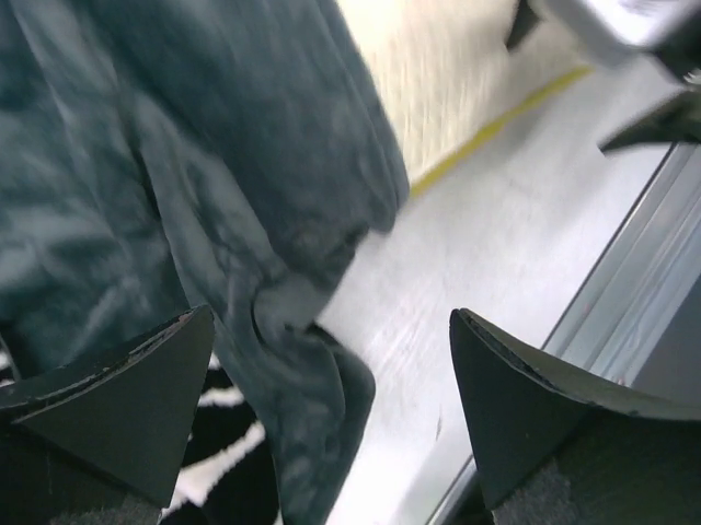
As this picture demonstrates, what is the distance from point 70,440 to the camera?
0.241 ft

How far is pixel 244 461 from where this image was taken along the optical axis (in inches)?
12.94

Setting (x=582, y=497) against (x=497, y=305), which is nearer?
(x=582, y=497)

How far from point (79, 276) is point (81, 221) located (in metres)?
0.042

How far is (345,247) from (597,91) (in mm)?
284

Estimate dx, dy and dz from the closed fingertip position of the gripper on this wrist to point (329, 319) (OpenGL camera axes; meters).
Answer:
(-0.011, -0.026, -0.206)

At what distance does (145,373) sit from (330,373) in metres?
0.242

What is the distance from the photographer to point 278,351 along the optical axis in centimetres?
32.8

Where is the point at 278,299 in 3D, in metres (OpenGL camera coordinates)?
(-0.054, -0.025, -0.335)

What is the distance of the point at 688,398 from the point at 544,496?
43.5cm

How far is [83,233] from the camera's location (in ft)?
1.079

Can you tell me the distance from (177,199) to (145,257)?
5.2 cm

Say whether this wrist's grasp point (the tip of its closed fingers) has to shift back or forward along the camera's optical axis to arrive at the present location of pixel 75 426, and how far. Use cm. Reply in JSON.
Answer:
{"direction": "back", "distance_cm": 7.5}

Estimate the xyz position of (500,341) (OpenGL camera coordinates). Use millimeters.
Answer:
(38, -19, -108)

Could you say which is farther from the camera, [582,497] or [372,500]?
[372,500]

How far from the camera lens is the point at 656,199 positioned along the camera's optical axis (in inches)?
15.90

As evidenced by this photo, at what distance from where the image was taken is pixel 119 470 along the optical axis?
0.089 metres

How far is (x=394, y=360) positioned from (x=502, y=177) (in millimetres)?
187

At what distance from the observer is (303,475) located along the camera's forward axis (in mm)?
333

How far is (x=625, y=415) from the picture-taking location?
0.059 m

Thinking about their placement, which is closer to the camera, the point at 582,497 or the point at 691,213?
the point at 582,497

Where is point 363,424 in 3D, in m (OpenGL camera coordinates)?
(0.012, -0.124, -0.340)

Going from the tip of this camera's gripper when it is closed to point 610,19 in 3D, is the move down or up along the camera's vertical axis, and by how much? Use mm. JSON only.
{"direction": "up", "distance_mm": 97}

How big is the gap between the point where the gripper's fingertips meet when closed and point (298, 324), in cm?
18.4

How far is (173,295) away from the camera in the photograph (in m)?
0.333
